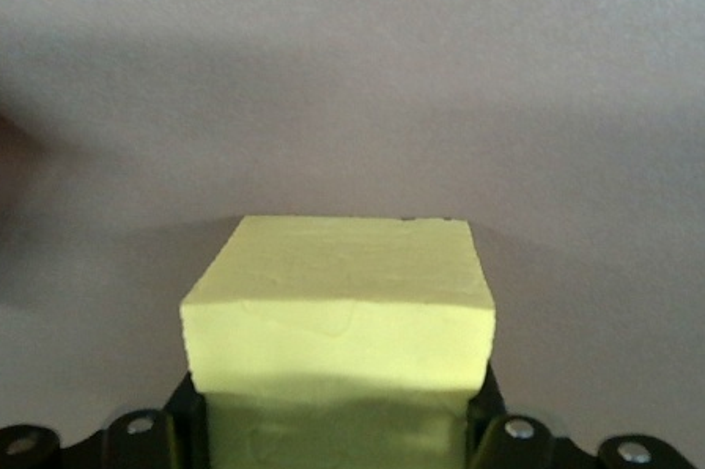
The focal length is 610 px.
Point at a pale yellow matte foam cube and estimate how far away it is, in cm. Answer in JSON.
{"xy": [339, 334], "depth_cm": 12.3}
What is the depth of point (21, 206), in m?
0.177
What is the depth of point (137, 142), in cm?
17.2
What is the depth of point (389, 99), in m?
0.168
